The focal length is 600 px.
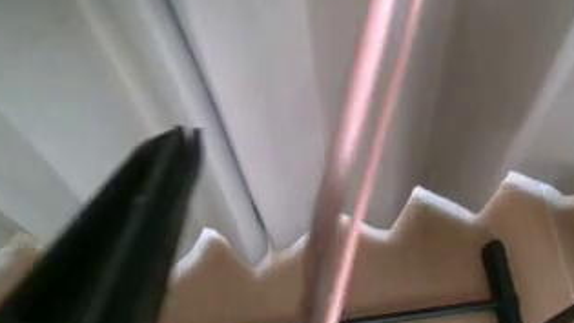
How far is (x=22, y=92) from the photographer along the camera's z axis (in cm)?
72.5

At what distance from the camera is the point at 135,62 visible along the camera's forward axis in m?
0.699

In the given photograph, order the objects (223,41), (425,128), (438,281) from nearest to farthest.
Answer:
(223,41), (425,128), (438,281)

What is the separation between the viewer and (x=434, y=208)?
4.023ft

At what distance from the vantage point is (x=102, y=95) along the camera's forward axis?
76.4cm

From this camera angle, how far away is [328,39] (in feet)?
2.297

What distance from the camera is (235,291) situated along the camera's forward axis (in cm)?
119.6

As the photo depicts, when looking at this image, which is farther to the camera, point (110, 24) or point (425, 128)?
point (425, 128)

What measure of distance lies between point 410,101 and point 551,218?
557 mm

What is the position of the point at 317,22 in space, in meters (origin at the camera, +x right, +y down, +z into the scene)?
(0.038, -0.156, 0.674)

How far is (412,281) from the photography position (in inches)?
45.89

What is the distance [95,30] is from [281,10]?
20.6 cm

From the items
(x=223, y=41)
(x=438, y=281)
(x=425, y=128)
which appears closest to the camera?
(x=223, y=41)

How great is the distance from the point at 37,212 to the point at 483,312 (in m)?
0.823

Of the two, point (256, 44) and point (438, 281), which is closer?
point (256, 44)

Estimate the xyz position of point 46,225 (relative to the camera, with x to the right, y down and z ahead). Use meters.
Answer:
(-0.410, 0.111, 1.082)

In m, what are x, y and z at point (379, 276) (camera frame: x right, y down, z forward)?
(0.190, 0.229, 1.179)

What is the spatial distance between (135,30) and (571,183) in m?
0.881

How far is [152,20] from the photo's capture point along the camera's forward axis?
579 mm

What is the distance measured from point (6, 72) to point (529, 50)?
610mm

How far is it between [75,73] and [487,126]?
0.582 metres

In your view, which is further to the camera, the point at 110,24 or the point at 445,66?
the point at 445,66

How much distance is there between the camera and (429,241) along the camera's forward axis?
1.201 meters
